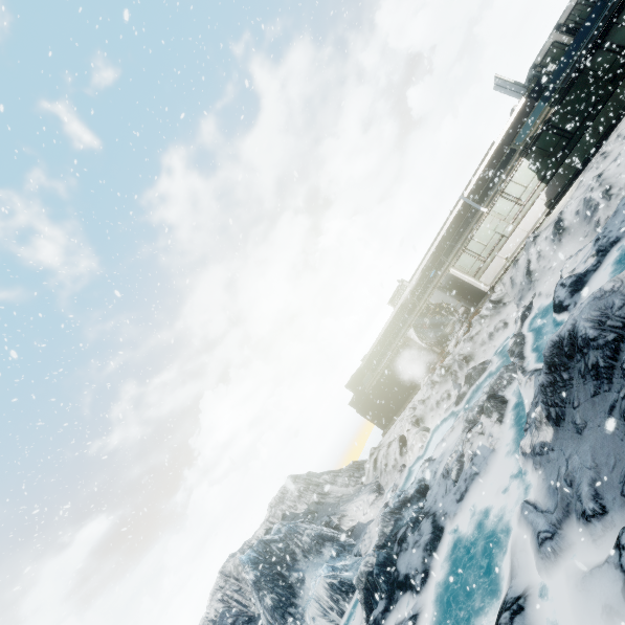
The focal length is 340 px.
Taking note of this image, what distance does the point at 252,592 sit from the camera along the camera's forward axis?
1968 cm

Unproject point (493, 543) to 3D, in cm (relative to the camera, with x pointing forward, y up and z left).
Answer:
(841, -586, -459)

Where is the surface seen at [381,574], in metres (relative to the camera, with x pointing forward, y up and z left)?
(11.35, -9.00, -2.39)

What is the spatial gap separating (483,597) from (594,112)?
2132 centimetres

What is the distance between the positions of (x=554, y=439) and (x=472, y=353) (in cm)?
1122

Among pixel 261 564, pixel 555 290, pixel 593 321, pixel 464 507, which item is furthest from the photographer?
pixel 261 564

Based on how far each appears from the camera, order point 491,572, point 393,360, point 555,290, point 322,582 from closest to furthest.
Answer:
point 491,572 < point 555,290 < point 322,582 < point 393,360

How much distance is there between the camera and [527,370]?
12.0m

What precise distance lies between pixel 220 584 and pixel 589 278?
91.4ft

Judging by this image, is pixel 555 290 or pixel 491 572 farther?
pixel 555 290

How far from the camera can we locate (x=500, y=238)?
66.3 ft

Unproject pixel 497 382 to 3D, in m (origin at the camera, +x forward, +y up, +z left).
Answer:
(13.01, -2.73, -7.19)

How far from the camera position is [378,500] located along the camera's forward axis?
65.0 feet

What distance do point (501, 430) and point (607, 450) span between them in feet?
17.2

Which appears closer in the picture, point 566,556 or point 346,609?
point 566,556

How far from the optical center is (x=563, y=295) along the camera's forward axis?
12.2 meters

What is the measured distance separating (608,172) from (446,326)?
17565 millimetres

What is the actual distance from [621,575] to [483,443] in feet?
22.3

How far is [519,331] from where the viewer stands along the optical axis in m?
15.0

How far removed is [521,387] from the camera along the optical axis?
1161 centimetres

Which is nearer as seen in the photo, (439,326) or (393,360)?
(393,360)

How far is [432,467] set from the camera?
48.5 feet

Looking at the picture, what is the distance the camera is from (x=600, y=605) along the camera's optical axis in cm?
495
